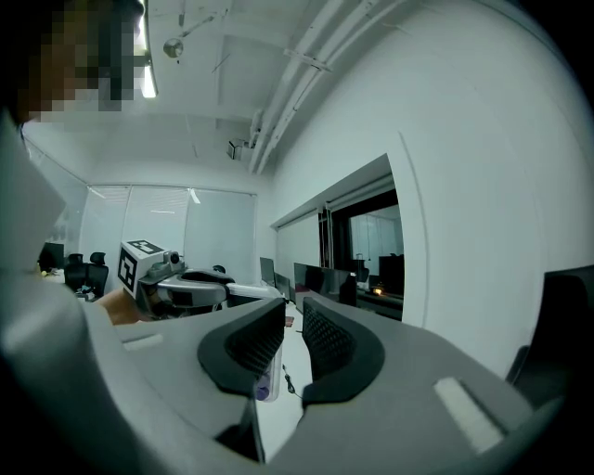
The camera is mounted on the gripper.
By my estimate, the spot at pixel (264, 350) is 7.3 cm from the camera.
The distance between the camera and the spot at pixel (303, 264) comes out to 89.1 cm.
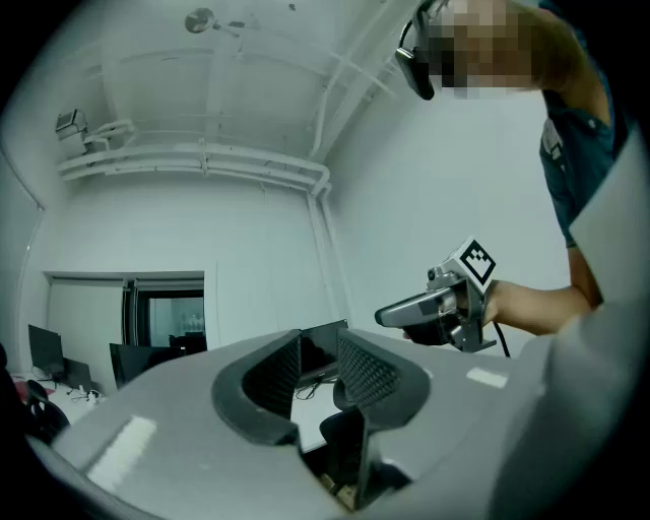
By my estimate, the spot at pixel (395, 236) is 121.6 cm from the camera.
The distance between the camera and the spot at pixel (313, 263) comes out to 162.7 cm.
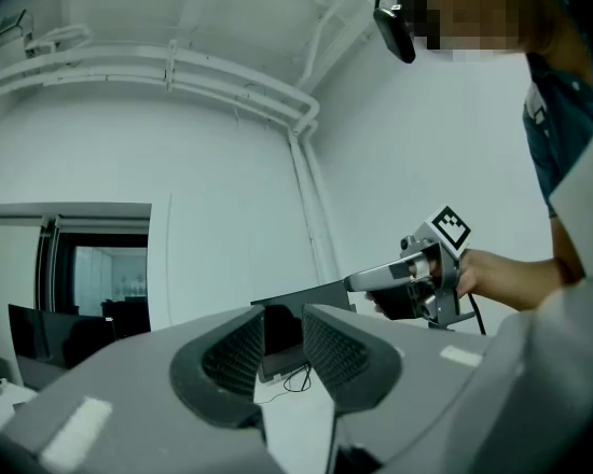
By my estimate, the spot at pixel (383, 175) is 112.9 cm from the camera.
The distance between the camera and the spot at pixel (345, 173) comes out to 138.5 cm.
